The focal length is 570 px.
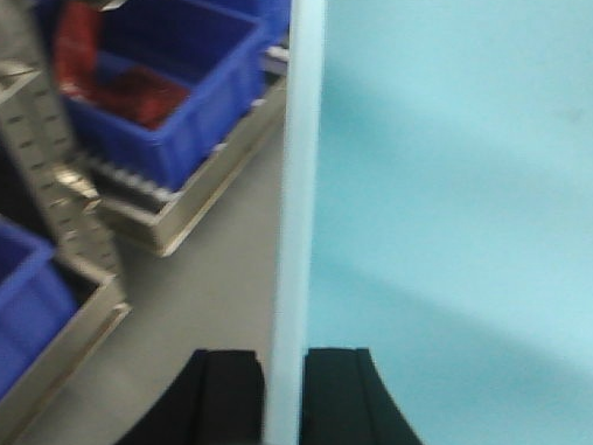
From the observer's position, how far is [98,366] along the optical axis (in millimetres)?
1039

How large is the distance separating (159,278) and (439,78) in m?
0.944

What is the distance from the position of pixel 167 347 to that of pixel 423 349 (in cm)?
90.4

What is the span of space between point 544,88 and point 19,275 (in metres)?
0.751

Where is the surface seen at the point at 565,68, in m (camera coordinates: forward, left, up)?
(0.190, -0.085, 0.049)

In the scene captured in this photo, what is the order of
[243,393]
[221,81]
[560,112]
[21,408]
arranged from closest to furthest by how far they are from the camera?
[243,393] → [560,112] → [21,408] → [221,81]

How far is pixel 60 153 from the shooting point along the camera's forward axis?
824mm

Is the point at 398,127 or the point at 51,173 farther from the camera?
the point at 51,173

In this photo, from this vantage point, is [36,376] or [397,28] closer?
[397,28]

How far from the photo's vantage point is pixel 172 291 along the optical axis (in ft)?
3.519

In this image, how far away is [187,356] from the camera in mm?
1049

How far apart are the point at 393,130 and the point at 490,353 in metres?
0.086

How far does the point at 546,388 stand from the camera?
206 millimetres

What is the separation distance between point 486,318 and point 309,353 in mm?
121

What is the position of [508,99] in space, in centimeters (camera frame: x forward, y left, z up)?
(19.5, -7.0, 4.1)

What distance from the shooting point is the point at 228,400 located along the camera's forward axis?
0.092 metres

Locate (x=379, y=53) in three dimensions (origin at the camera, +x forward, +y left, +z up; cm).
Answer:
(19.9, -2.8, 5.8)

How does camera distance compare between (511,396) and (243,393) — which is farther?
(511,396)

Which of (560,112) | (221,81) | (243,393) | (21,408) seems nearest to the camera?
(243,393)

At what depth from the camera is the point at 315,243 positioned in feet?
0.694

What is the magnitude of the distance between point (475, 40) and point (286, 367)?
144 mm

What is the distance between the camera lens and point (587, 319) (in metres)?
0.205

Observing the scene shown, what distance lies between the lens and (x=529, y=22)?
18.9 cm
